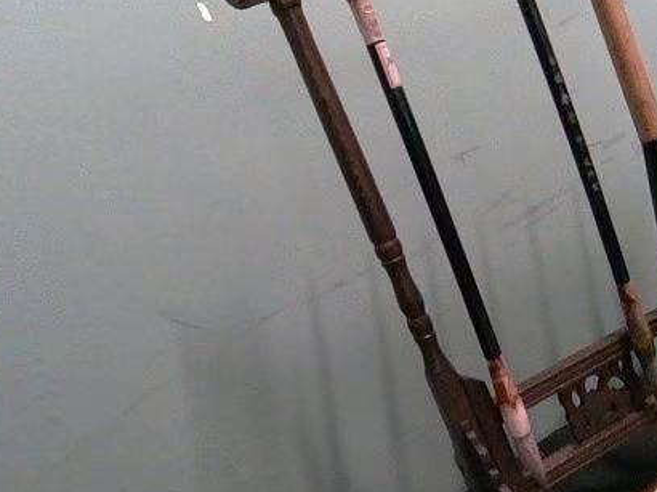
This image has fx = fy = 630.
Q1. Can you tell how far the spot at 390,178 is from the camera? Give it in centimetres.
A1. 39.7 centimetres

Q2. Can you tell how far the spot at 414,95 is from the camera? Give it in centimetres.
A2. 39.8 centimetres

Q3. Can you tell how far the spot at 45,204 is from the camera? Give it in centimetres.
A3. 35.2 centimetres

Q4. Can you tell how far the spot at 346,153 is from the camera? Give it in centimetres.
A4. 24.5 centimetres

